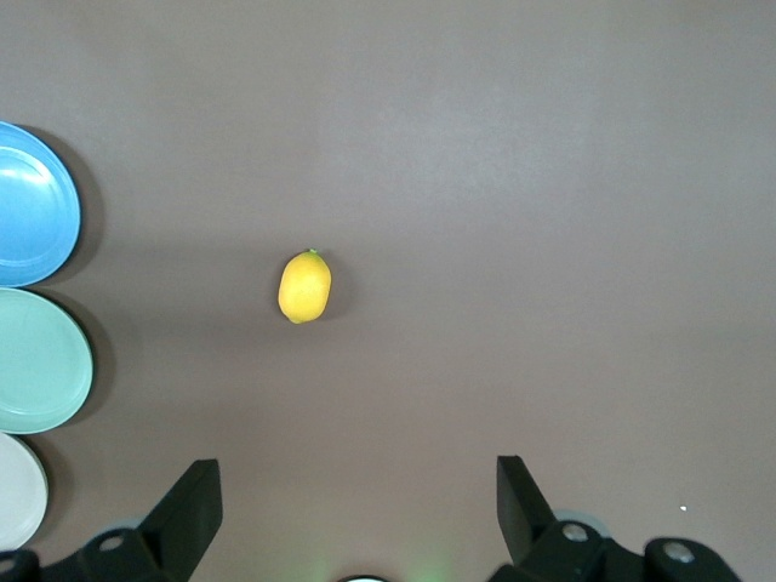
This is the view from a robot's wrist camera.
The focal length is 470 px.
How far is it from the fingertips to the lemon? (in inches) Round it. Digits only.
16

